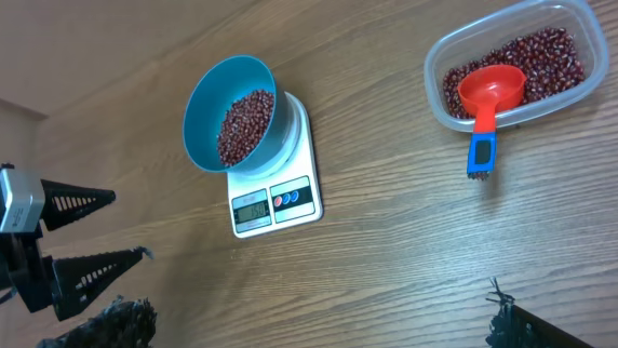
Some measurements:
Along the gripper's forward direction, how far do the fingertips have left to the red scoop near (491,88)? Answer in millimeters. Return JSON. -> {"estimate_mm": 337}
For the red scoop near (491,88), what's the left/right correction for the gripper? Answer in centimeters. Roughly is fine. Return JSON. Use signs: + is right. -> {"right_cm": 18}
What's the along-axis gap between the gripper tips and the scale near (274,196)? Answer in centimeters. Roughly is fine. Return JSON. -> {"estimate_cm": 39}
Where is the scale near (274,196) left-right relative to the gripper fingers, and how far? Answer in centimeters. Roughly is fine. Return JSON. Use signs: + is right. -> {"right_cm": -8}
